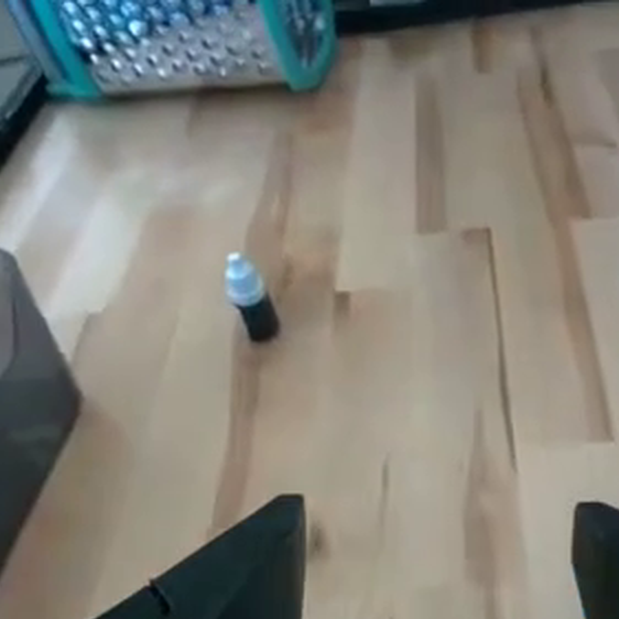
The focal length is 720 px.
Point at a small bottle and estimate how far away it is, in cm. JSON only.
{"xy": [245, 287], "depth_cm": 35.4}
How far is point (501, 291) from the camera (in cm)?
37.6
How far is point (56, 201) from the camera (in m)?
0.496
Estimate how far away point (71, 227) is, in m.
0.471
